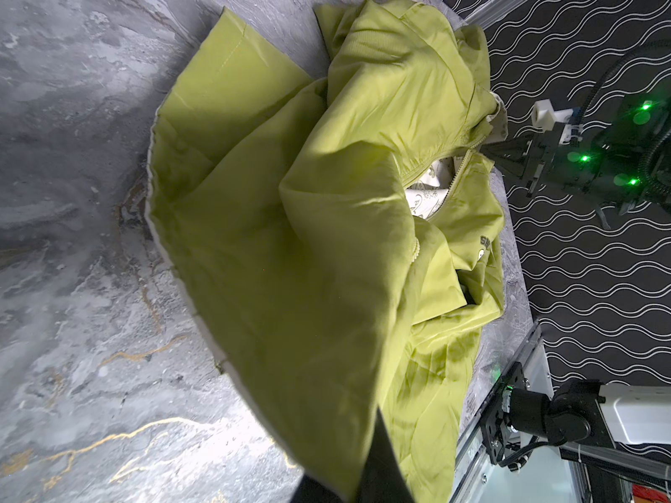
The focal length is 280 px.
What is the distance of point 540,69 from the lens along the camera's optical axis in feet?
1.943

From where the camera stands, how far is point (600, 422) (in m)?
0.368

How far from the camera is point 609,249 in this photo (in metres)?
0.550

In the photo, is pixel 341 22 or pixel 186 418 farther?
pixel 341 22

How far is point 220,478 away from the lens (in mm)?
206

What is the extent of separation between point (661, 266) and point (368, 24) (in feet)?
2.246

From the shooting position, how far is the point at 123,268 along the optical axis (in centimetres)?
18.4

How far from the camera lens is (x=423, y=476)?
29.6 cm

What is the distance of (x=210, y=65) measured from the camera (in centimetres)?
20.8

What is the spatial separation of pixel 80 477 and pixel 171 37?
268 millimetres

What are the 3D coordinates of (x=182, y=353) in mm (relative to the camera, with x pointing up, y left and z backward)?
(-63, 101, -199)

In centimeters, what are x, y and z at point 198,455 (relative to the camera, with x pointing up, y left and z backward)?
(-12.6, 8.9, -19.9)

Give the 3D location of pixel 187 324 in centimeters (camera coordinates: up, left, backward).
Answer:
(-4.6, 10.0, -20.2)

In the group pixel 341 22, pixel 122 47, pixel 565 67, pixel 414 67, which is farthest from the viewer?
pixel 565 67

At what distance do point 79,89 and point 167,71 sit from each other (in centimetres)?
5.5

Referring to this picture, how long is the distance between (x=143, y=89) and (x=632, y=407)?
0.618 m

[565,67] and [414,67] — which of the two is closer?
[414,67]

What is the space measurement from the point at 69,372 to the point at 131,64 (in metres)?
0.183

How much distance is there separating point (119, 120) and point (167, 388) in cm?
16.5

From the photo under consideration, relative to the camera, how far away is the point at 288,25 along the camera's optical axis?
283 mm

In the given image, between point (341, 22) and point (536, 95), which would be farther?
point (536, 95)

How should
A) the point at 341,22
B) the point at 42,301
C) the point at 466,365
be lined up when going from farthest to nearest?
1. the point at 466,365
2. the point at 341,22
3. the point at 42,301

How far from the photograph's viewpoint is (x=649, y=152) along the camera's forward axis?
1.023 ft
